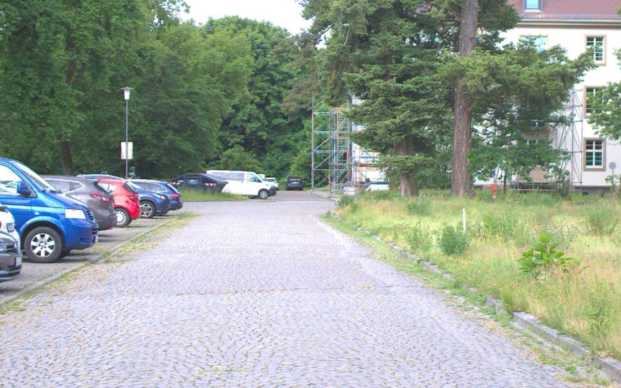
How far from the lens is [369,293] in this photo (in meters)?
20.5

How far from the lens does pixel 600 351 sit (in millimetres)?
13772

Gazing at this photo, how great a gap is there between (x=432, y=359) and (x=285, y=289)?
7.66 m

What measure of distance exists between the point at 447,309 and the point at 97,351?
6.08m

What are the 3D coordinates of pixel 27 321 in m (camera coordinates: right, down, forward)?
(-3.03, 1.35, 16.77)

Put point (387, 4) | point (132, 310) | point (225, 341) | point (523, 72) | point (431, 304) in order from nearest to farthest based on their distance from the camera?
point (225, 341)
point (132, 310)
point (431, 304)
point (523, 72)
point (387, 4)

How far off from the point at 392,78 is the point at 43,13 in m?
18.1

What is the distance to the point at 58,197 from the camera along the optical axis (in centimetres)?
2867

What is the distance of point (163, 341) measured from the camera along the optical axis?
46.9ft

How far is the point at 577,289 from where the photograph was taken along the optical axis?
18.4 meters

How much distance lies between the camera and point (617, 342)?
1370 cm

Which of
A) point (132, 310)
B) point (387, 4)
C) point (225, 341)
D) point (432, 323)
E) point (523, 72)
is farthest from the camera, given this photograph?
point (387, 4)

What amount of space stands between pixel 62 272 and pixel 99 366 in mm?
13356

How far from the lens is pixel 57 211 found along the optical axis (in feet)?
93.8

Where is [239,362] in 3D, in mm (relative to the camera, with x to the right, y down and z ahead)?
(-575, 1342, 12591)

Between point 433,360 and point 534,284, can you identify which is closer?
point 433,360

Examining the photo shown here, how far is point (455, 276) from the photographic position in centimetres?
2450

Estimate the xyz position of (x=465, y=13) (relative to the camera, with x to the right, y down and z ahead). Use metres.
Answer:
(7.31, -8.45, 73.93)

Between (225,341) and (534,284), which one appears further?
(534,284)

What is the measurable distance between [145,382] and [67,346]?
9.26ft

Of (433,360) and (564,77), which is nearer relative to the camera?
(433,360)

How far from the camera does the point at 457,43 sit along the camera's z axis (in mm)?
75306

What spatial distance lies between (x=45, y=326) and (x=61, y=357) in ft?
9.83
